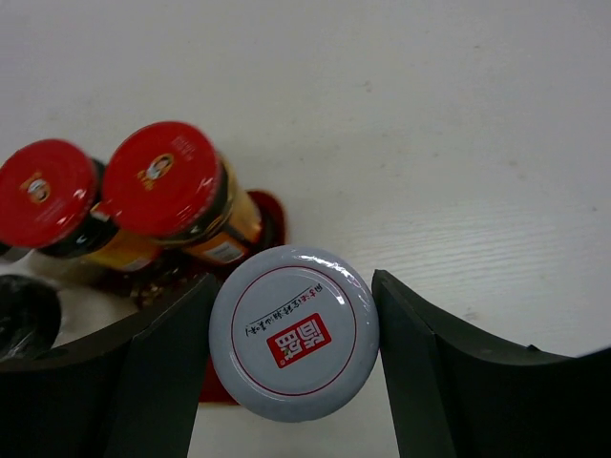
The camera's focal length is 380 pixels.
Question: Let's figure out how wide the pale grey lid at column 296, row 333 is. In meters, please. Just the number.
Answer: 0.055

